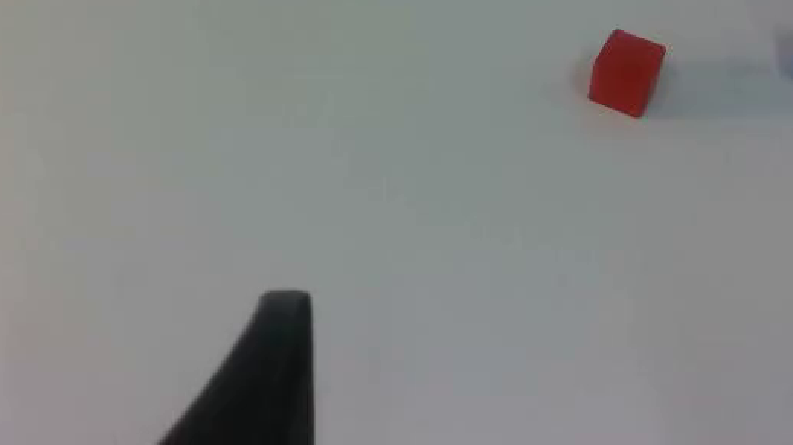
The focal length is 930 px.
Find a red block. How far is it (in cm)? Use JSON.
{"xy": [627, 64], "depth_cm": 47.8}
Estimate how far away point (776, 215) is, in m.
0.451
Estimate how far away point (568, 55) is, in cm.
52.5
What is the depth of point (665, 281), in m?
0.433
